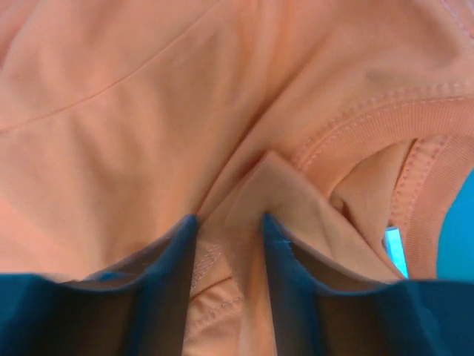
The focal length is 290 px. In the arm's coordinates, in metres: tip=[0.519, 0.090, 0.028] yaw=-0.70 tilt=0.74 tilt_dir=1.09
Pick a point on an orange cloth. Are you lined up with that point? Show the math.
Orange cloth: at (145, 109)
Spot straight below the gripper: (229, 219)
Error right in the image ≈ -0.041 m
Error up in the image ≈ 0.055 m
Image right, in the arm's axes = (cos(yaw), sin(yaw)) = (cos(-0.70), sin(-0.70)) = (0.765, -0.644)
Image up, in the arm's axes = (-sin(yaw), cos(yaw)) = (0.644, 0.765)
Move = error right · image right + error up · image up = -0.041 · (0.765, -0.644) + 0.055 · (0.644, 0.765) = (0.004, 0.068) m
Target = tip + move = (0.519, 0.090) + (0.004, 0.068) = (0.523, 0.158) m
Length of the move = √(0.004² + 0.068²) = 0.068 m
Lined up (within 0.02 m)? 0.068 ≥ 0.02, so no
